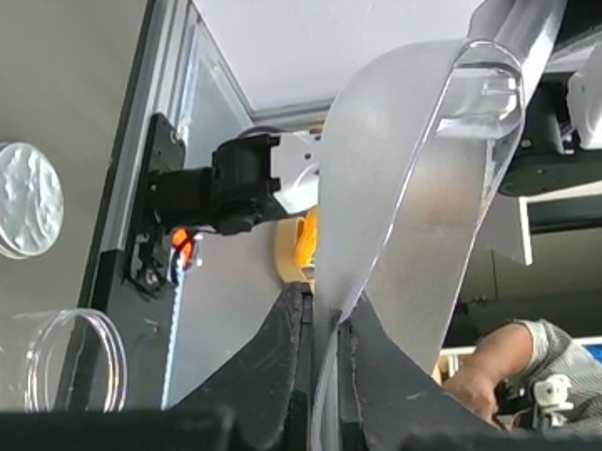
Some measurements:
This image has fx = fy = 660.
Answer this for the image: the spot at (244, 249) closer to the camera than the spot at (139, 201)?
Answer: no
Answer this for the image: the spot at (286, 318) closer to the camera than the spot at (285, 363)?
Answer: no
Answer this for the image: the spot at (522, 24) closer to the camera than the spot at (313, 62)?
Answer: yes
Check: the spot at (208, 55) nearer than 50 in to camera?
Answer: yes
